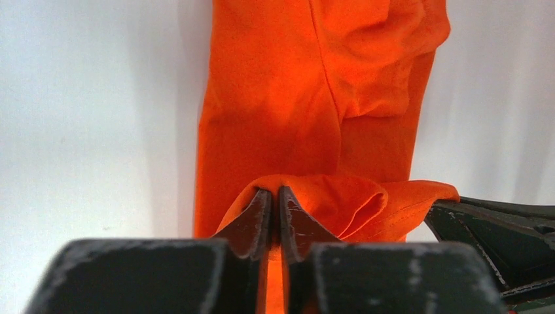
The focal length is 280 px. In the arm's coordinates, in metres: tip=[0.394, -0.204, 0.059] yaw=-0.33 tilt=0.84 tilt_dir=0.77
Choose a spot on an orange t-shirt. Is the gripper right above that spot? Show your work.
Orange t-shirt: at (321, 62)
Spot straight below the gripper: (245, 174)
Error right in the picture ≈ 0.053 m
Error up in the picture ≈ 0.075 m
Picture right, in the arm's axes = (cos(yaw), sin(yaw)) = (cos(-0.33), sin(-0.33)) = (0.946, -0.324)
Picture up, in the arm's axes = (-sin(yaw), cos(yaw)) = (0.324, 0.946)
Move = error right × picture right + error up × picture up = 0.053 × (0.946, -0.324) + 0.075 × (0.324, 0.946) = (0.074, 0.054) m
New position = tip + move = (0.394, -0.204) + (0.074, 0.054) = (0.468, -0.150) m
Distance to move = √(0.074² + 0.054²) = 0.092 m
Lined up (within 0.02 m)? 0.092 ≥ 0.02, so no
